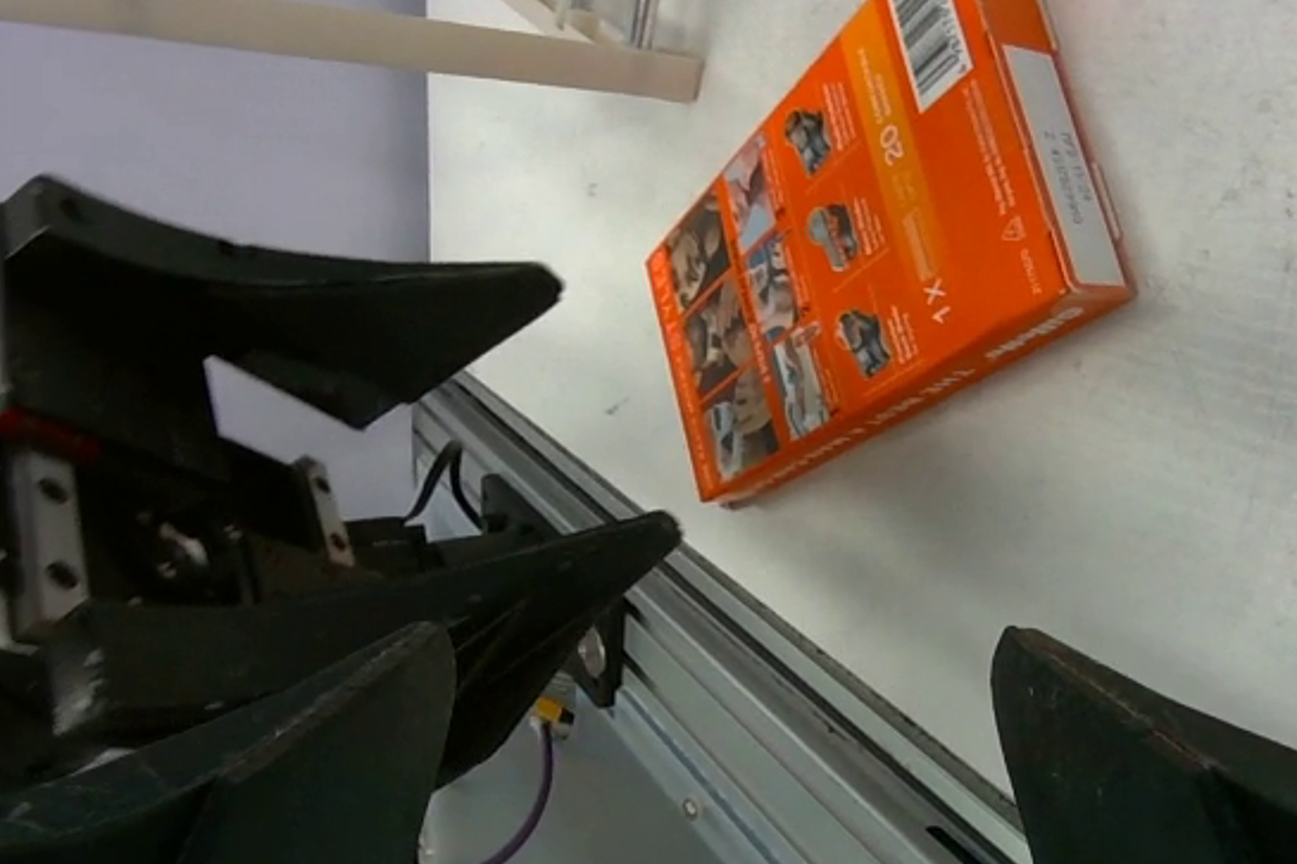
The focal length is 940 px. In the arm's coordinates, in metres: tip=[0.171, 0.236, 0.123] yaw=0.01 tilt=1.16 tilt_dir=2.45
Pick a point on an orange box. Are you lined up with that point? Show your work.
Orange box: pixel (910, 229)
Where the gripper would land if lowered straight down: (1180, 535)
Gap right in the image ≈ -0.066 m
Gap up in the image ≈ 0.068 m
Image right, in the arm's axes = (cos(yaw), sin(yaw)) = (cos(0.01), sin(0.01)) = (1.000, 0.010)
Image up, in the arm's axes = (-sin(yaw), cos(yaw)) = (-0.010, 1.000)
Move = gap right * image right + gap up * image up = -0.066 * (1.000, 0.010) + 0.068 * (-0.010, 1.000) = (-0.067, 0.067) m
Target = tip + move = (0.171, 0.236) + (-0.067, 0.067) = (0.104, 0.303) m
Distance to move = sqrt((-0.067)^2 + 0.067^2) = 0.095 m
Lined up (within 0.02 m)? 0.095 >= 0.02, so no
